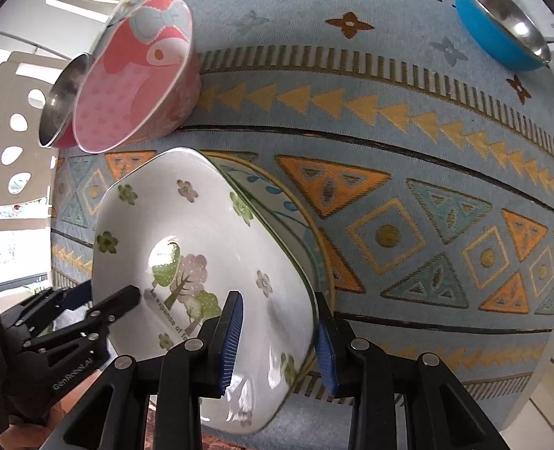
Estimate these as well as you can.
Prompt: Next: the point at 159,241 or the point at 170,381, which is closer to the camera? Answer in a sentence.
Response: Checking the point at 159,241 against the point at 170,381, the one with less depth is the point at 170,381.

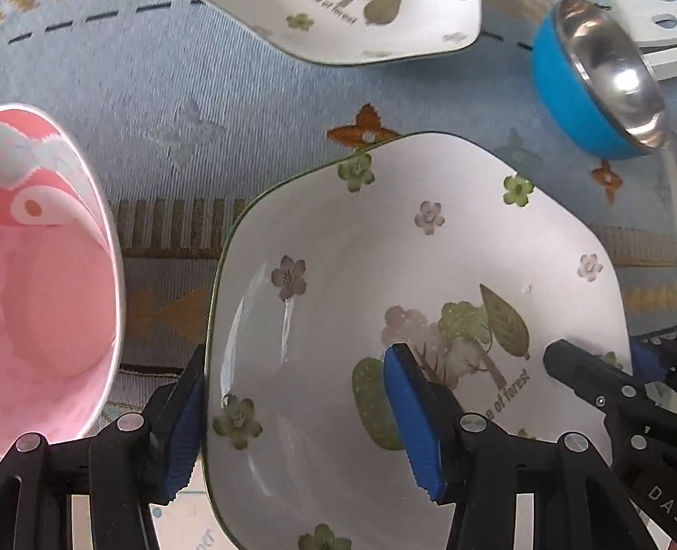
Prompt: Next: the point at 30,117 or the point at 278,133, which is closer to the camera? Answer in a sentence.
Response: Checking the point at 30,117 against the point at 278,133, the one with less depth is the point at 30,117.

